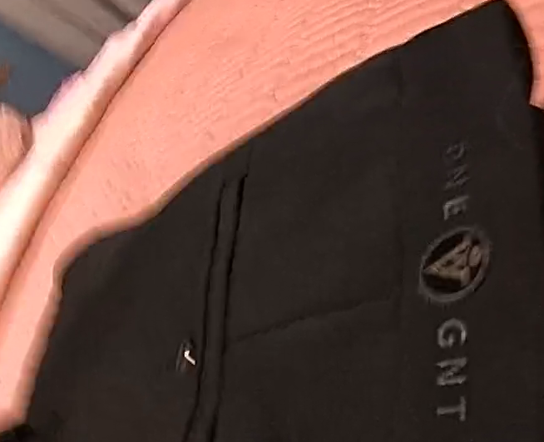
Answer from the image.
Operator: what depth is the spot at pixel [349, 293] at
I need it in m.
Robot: 0.129 metres
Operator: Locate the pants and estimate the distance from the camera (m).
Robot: [365, 295], 0.124 metres
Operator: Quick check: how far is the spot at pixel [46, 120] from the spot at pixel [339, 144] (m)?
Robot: 1.208 metres
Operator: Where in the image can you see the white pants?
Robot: I can't tell, because I don't see any white pants.
